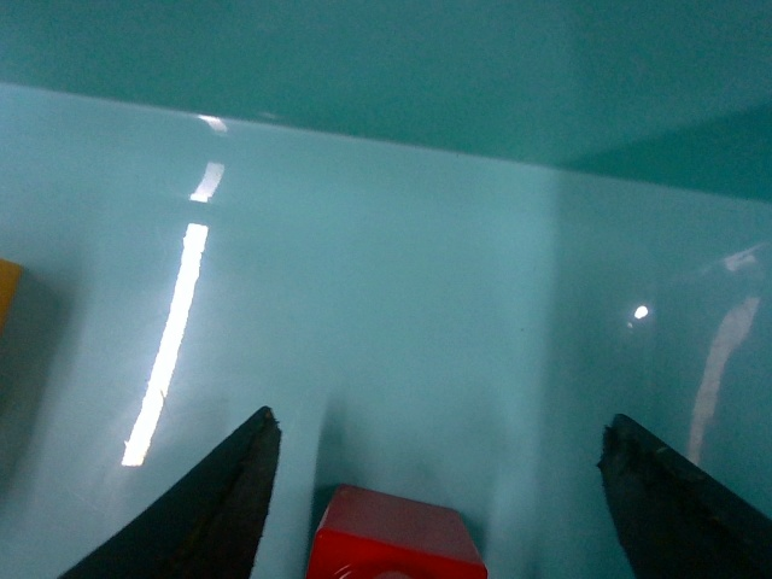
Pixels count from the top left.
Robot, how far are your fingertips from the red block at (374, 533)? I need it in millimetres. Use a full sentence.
The straight-line distance between the gripper tips and the red block at (374, 533) is 26 millimetres.

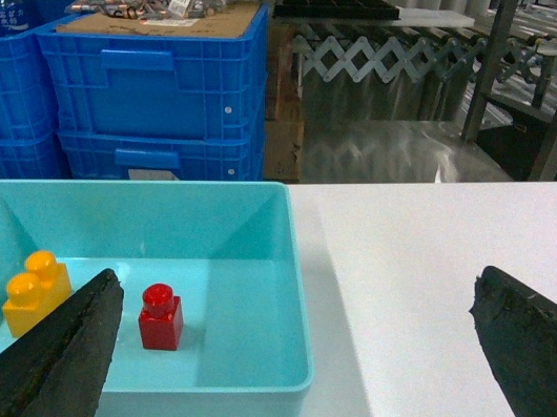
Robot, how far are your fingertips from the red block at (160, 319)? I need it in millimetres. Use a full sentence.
The straight-line distance between the gripper tips and the red block at (160, 319) is 287 millimetres.

